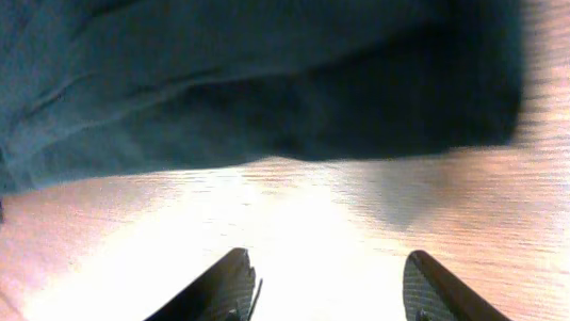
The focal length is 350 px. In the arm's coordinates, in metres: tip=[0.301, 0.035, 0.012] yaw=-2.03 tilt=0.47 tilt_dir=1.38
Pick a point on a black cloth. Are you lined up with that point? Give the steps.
Black cloth: pixel (198, 59)
Going straight down, the gripper lands at: (359, 213)
Error right in the picture: about -0.042 m
Error up in the picture: about 0.049 m
Picture right, in the arm's axes = (cos(yaw), sin(yaw)) = (cos(-2.03), sin(-2.03)) = (-0.443, -0.896)
Picture up, in the arm's axes = (-sin(yaw), cos(yaw)) = (0.896, -0.443)
Move = error right * picture right + error up * picture up = -0.042 * (-0.443, -0.896) + 0.049 * (0.896, -0.443) = (0.063, 0.016) m
New position = tip + move = (0.301, 0.035) + (0.063, 0.016) = (0.364, 0.051) m
Length of the move = sqrt(0.063^2 + 0.016^2) = 0.065 m
Lined up (within 0.02 m)? 0.065 >= 0.02, so no
